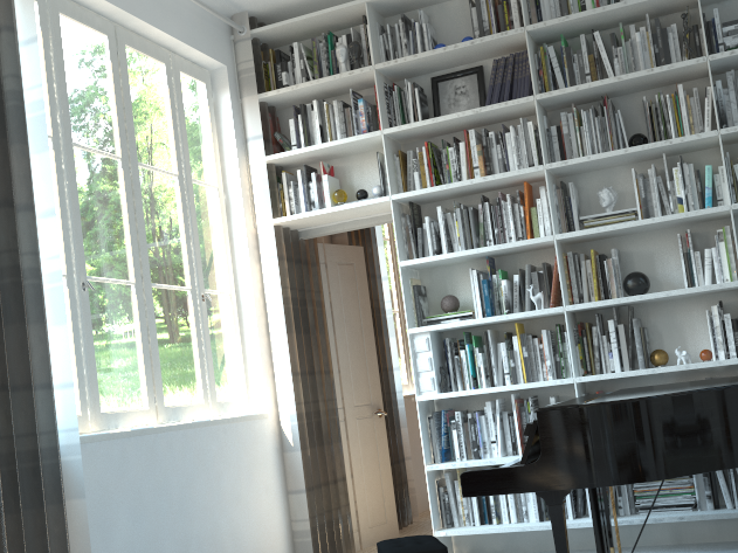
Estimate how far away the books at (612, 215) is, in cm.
539.3
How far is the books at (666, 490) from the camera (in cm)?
526.0
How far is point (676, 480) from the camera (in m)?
5.254
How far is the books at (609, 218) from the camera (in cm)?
539.6
